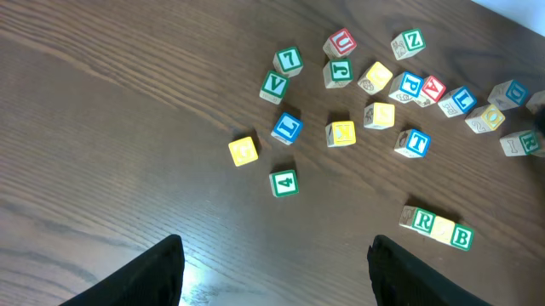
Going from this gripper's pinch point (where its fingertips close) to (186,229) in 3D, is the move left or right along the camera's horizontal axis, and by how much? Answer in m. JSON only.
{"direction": "left", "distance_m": 0.114}

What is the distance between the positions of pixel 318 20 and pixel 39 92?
0.390 m

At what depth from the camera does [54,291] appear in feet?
1.099

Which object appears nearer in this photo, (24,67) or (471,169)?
(24,67)

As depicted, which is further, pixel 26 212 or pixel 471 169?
pixel 471 169

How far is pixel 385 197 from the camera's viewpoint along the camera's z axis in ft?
1.306

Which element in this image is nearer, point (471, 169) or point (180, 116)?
point (180, 116)

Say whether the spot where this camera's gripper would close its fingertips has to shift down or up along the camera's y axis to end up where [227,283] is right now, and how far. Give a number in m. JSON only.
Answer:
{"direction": "down", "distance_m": 0.137}

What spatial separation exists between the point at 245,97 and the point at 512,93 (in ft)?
1.286

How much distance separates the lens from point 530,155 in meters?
0.434

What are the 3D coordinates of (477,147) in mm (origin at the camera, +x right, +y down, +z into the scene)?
(313, -9, 423)

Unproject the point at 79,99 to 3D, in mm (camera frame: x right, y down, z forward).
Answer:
(-254, -71, 357)

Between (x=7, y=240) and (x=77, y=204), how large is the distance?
87mm

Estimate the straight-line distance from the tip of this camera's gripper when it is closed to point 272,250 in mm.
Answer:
293

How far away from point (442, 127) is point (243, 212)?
0.325 meters

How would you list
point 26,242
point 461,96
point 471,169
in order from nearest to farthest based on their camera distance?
point 26,242
point 461,96
point 471,169

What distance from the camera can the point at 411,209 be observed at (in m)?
0.382

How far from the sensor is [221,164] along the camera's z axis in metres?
0.373

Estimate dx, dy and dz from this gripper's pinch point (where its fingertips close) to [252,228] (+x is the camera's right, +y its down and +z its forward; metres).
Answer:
(-0.029, 0.067, 0.276)

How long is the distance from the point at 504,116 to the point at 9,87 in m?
0.675

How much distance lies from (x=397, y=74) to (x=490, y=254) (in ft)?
1.004

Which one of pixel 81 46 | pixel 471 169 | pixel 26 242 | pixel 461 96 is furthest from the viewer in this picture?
pixel 471 169

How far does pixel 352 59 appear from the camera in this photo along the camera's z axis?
410 mm

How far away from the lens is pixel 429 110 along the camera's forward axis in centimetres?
41.8

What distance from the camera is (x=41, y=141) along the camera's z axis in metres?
0.347

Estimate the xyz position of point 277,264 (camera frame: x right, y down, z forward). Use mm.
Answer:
(3, 150, 371)

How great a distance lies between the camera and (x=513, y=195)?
424 millimetres
